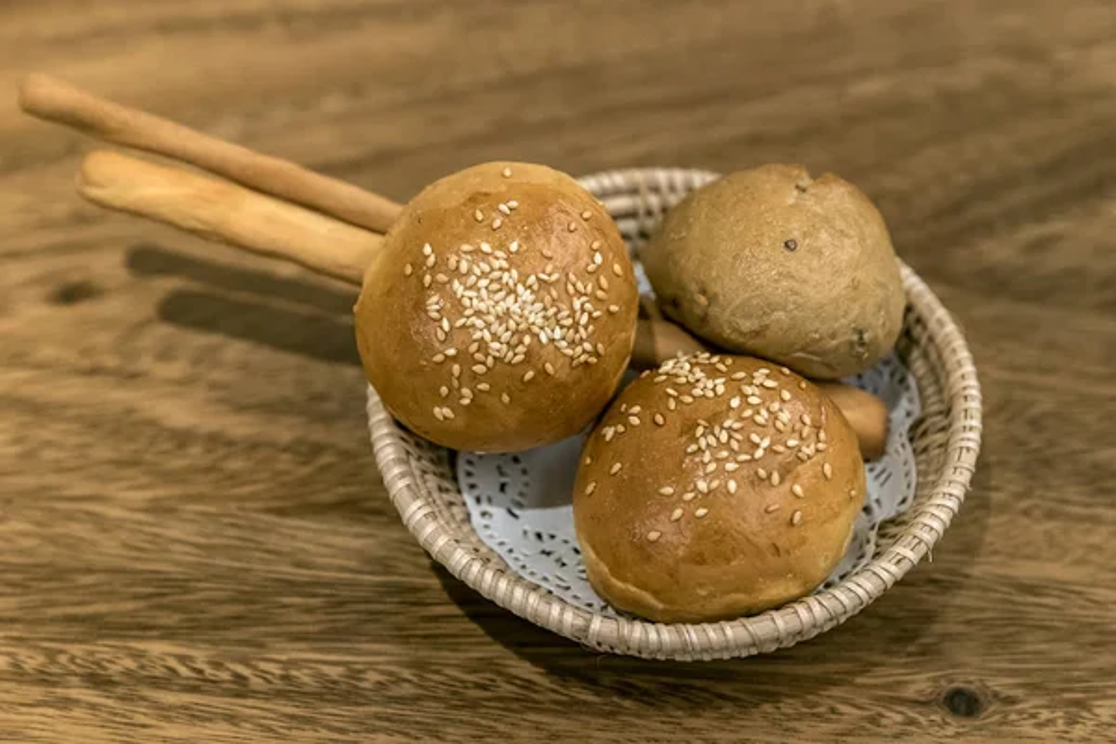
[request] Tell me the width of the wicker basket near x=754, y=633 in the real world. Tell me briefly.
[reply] The wicker basket near x=754, y=633: about 6.4 inches.
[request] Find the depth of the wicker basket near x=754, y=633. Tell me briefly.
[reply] It's roughly 14.4 inches from the lens.
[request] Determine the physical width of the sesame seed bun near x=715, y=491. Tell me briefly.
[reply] 3.2 inches or so.
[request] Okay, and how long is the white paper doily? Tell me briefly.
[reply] around 5.4 inches
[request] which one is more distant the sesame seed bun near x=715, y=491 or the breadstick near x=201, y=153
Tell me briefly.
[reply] I think the breadstick.
